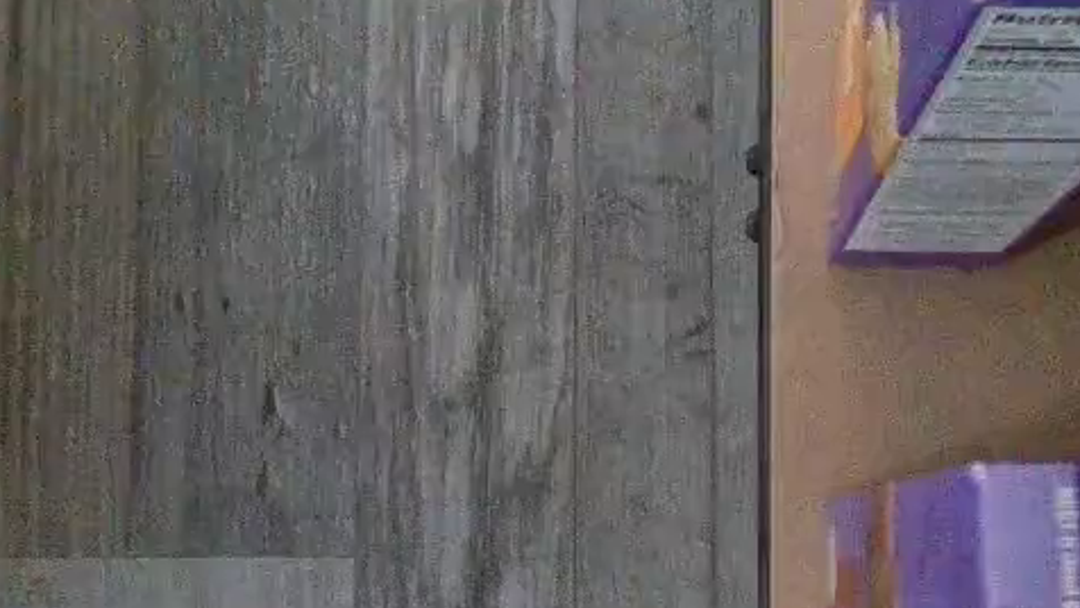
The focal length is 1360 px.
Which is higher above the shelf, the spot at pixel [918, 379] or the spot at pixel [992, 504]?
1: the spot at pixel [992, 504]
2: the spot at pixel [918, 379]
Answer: 1: the spot at pixel [992, 504]
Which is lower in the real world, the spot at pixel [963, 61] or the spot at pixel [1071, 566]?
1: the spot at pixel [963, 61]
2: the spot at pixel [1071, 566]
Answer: 1: the spot at pixel [963, 61]
